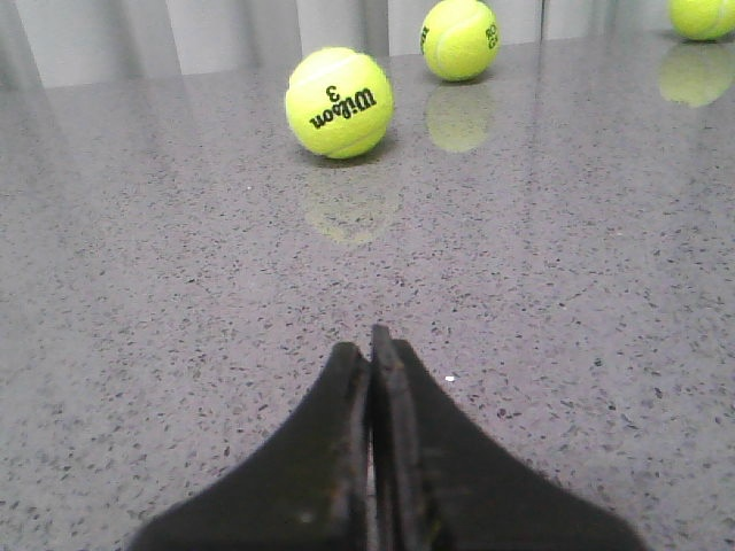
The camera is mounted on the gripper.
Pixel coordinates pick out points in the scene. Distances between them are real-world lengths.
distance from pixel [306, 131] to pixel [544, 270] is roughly 173 millimeters
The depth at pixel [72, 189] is 367 millimeters.
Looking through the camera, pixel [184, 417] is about 187 millimeters away.
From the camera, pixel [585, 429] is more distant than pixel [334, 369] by 61 millimeters.
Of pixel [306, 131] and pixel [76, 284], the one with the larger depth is pixel [306, 131].
